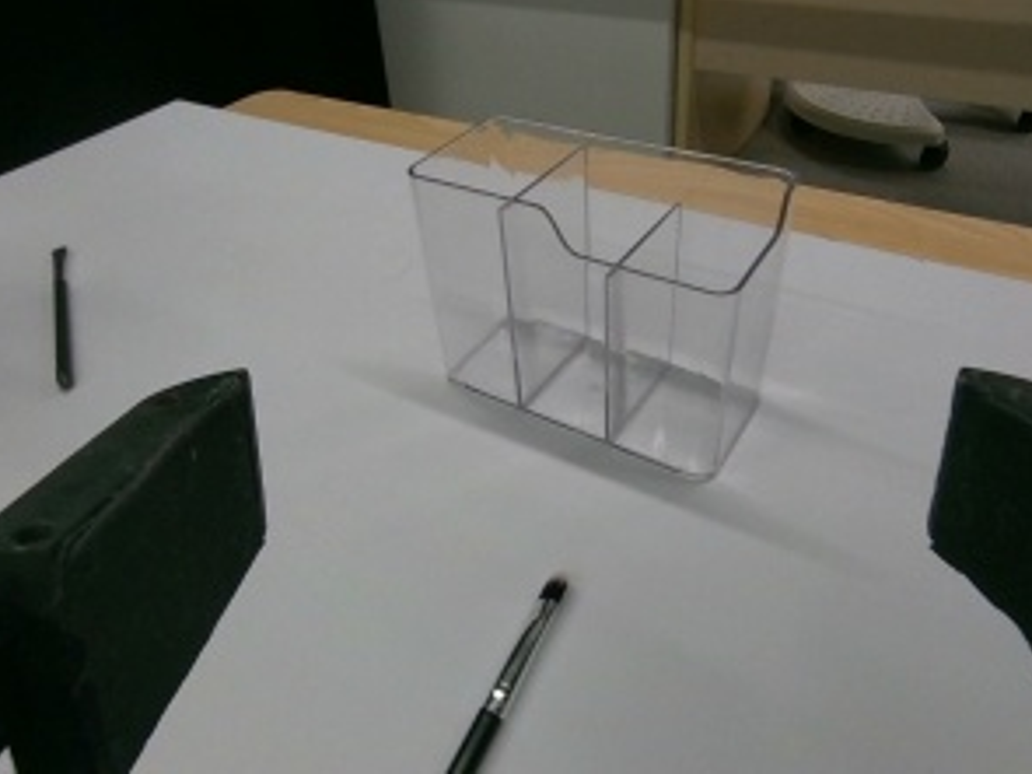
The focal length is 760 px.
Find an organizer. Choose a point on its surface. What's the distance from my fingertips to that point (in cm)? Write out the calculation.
Where the fingertips would meet: pixel (586, 397), depth ≈ 11.2 cm
Organizer: pixel (634, 341), depth ≈ 26.1 cm
Ahead = object depth - fingertip depth = 26.1 - 11.2 = 14.9 cm
Right of the fingertips ≈ 2.8 cm
Down from the fingertips ≈ -1.1 cm
Straight-line distance = sqrt(ahead^2 + right^2 + down^2) = sqrt(14.9^2 + 2.8^2 + (-1.1)^2) = 15.2 cm
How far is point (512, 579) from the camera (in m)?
0.26
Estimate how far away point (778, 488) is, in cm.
28.0
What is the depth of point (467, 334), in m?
0.31
